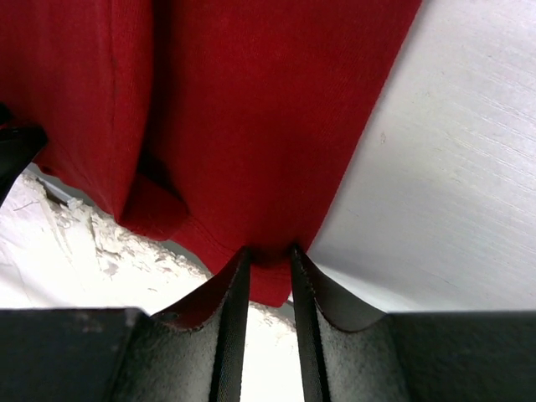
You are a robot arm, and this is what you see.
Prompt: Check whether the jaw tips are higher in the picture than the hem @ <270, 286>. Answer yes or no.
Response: Yes

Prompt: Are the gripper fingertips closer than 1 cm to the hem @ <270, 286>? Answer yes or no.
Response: No

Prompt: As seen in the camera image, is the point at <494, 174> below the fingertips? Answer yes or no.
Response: No

